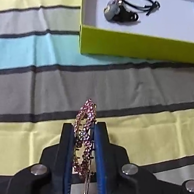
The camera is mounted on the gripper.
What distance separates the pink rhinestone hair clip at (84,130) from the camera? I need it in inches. 4.9
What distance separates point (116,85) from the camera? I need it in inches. 7.5
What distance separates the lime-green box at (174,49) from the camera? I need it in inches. 7.7
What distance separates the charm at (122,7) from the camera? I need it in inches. 9.0
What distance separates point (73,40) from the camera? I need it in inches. 8.6
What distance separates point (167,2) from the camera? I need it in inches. 11.2
